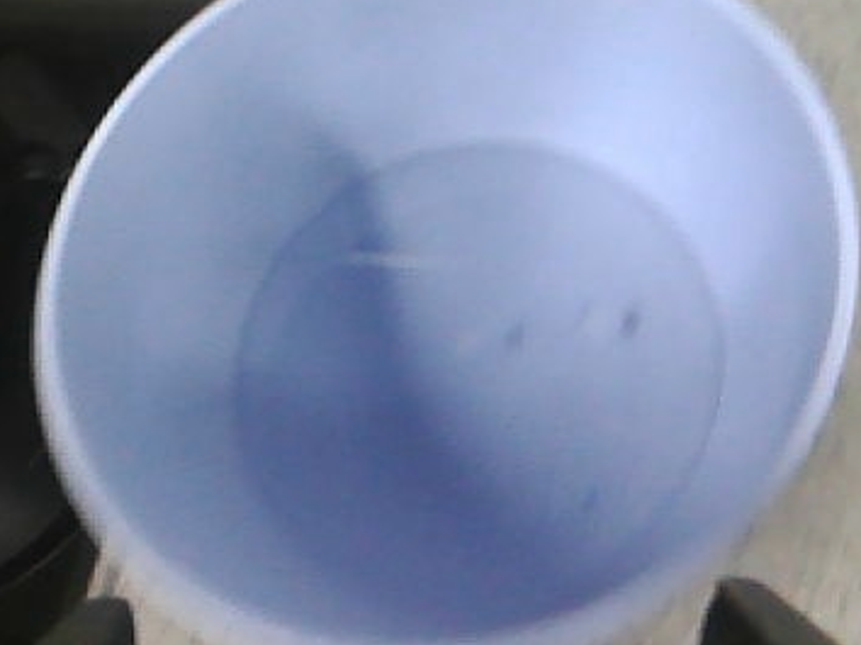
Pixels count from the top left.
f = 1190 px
Could you tell me the width of the light blue bowl at (448, 285)? A rough figure will do. Reply in plain English. Answer: Around 15 cm, I'd say.
Could you estimate how far the light blue bowl at (448, 285) is from the camera? A rough figure will do. Reply in plain English. Answer: 28 cm, roughly.
